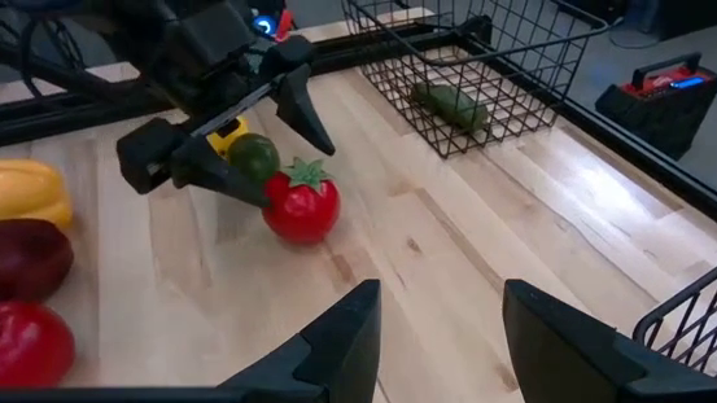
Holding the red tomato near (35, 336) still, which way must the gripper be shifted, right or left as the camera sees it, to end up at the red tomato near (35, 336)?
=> left
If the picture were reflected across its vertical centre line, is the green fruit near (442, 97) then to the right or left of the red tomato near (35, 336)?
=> left
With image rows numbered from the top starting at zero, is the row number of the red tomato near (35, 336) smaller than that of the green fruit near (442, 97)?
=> no
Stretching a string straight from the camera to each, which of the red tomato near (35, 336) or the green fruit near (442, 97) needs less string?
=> the red tomato
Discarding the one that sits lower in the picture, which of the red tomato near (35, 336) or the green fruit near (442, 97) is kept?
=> the green fruit
